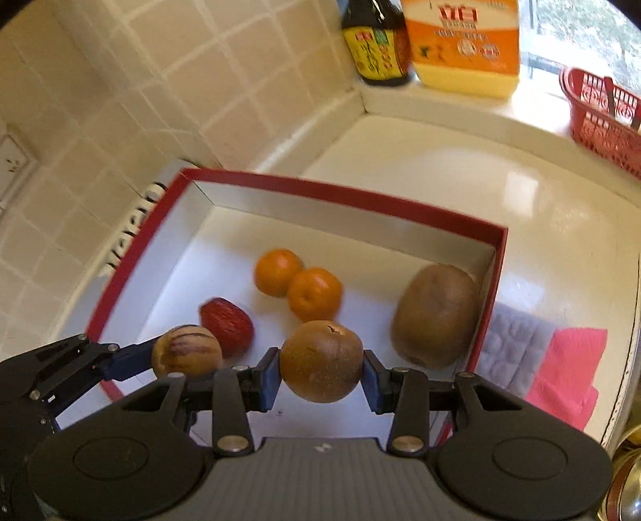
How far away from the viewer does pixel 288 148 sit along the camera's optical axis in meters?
0.345

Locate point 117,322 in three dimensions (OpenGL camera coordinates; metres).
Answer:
(-0.212, -0.040, -0.254)

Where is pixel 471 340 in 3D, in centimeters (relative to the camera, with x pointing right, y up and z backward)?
(8.7, -3.3, -15.7)

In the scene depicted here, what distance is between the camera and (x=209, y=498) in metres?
0.039

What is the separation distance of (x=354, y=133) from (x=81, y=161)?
40.3 centimetres

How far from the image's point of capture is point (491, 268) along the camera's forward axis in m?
0.169

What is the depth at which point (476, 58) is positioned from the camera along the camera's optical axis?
24.1 cm

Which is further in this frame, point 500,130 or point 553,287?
point 500,130

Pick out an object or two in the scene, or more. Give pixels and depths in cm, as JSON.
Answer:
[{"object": "grey quilted cloth", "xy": [512, 349], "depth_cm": 16.8}, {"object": "pale counter", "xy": [520, 225], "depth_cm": 24.6}, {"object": "pink cloth", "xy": [568, 369], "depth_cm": 13.9}, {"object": "tiled wall", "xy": [120, 80], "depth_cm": 24.0}, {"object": "large brown kiwi", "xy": [436, 317], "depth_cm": 16.0}, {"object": "red apple", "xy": [226, 327], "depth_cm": 21.3}]

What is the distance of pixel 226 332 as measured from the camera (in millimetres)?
212

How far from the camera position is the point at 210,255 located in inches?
11.77

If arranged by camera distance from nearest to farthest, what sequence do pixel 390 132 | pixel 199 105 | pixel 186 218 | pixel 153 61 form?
pixel 153 61, pixel 199 105, pixel 186 218, pixel 390 132

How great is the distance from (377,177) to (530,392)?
273 mm

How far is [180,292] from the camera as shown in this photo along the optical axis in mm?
291

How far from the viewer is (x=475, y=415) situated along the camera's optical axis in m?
0.062

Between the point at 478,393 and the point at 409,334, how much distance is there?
0.300ft

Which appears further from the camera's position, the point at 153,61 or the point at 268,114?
the point at 268,114

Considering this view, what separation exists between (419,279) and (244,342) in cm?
13.3
